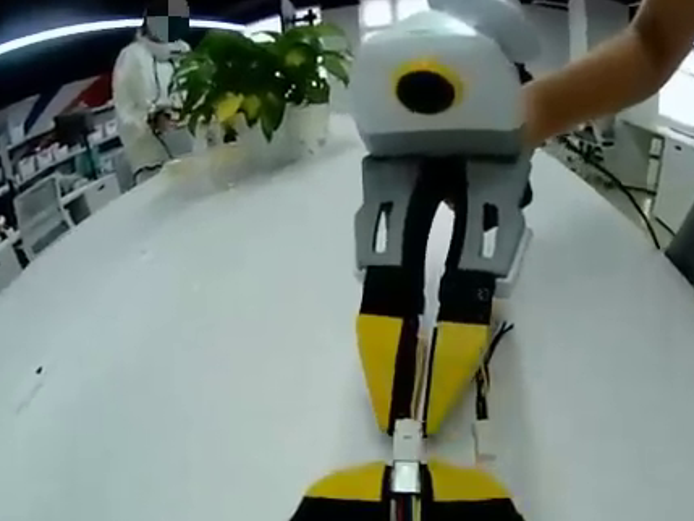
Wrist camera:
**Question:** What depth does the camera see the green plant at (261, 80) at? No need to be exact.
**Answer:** approx. 22 in

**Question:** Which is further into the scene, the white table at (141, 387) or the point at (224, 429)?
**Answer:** the white table at (141, 387)

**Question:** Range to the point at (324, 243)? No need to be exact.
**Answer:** approx. 13 in

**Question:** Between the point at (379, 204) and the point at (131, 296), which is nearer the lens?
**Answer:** the point at (379, 204)

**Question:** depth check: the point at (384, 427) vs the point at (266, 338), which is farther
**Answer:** the point at (266, 338)

